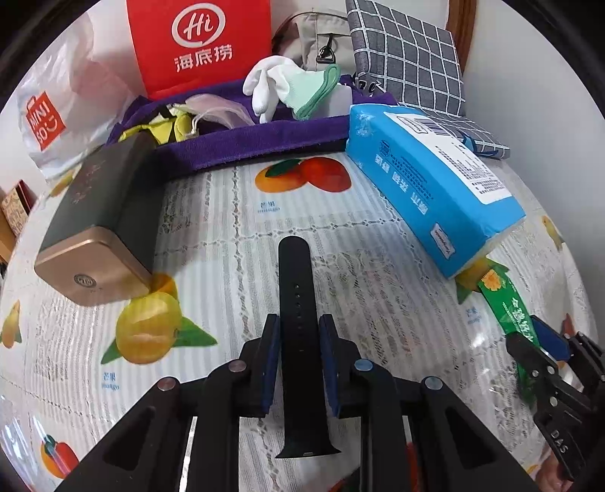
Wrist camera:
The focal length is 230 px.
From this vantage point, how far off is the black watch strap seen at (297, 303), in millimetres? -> 131 mm
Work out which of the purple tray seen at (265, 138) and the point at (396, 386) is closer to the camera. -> the point at (396, 386)
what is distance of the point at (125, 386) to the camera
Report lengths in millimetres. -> 98 mm
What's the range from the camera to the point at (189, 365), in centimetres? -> 11.1 cm
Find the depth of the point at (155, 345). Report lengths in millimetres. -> 115 mm
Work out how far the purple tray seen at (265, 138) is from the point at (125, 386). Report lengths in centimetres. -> 21.7 cm
